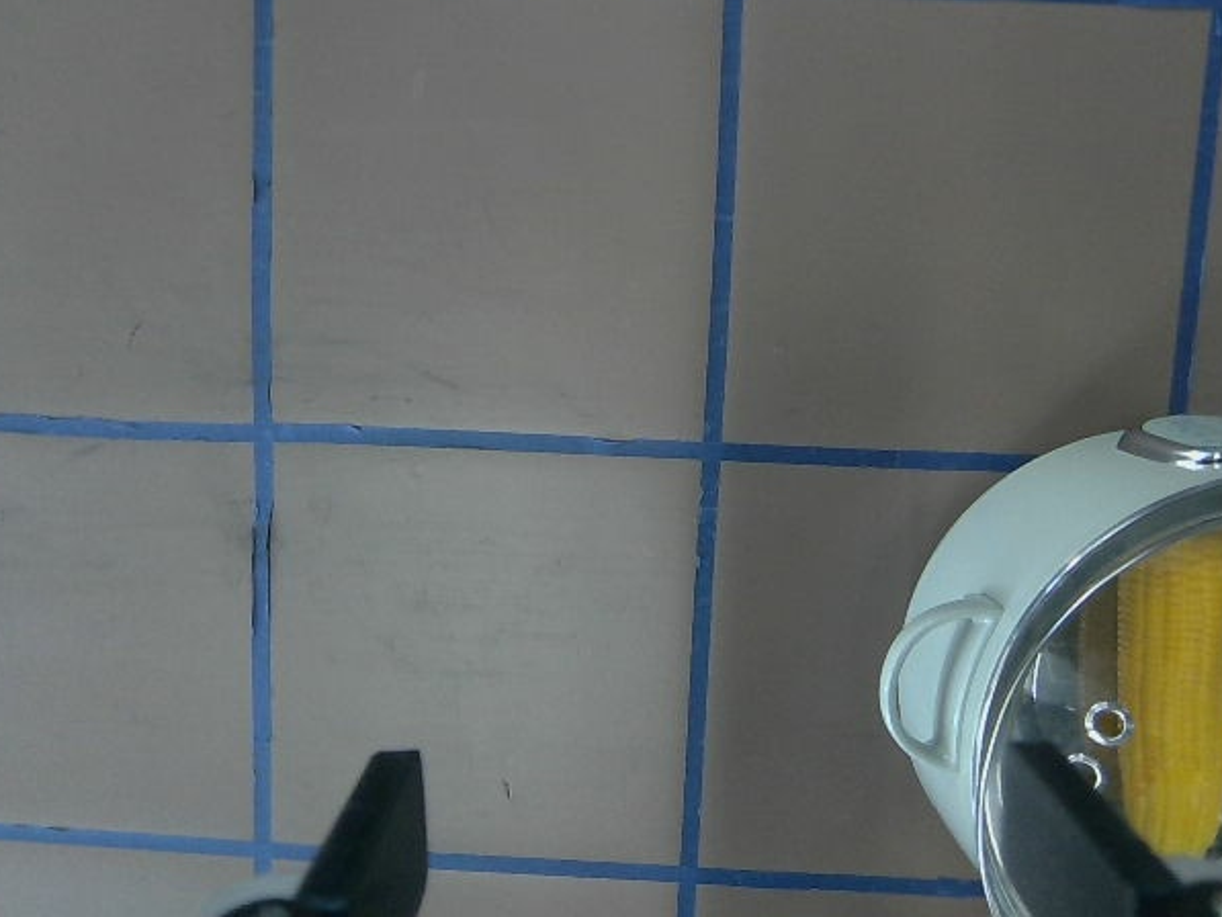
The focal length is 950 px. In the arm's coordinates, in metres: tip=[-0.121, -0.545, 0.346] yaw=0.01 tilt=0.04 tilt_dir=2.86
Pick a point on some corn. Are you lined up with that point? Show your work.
Corn: pixel (1184, 598)
Where the gripper would land: (682, 476)
Gap right in the image ≈ 0.215 m
Gap up in the image ≈ -0.040 m
Image right, in the arm's axes = (cos(yaw), sin(yaw)) = (cos(0.01), sin(0.01)) = (1.000, 0.010)
Image up, in the arm's axes = (-sin(yaw), cos(yaw)) = (-0.010, 1.000)
Move = gap right × image right + gap up × image up = 0.215 × (1.000, 0.010) + (-0.040) × (-0.010, 1.000) = (0.215, -0.038) m
New position = tip + move = (-0.121, -0.545) + (0.215, -0.038) = (0.094, -0.583) m
Distance to move = √(0.215² + (-0.038)²) = 0.218 m
Lined up (within 0.02 m)? 0.218 ≥ 0.02, so no
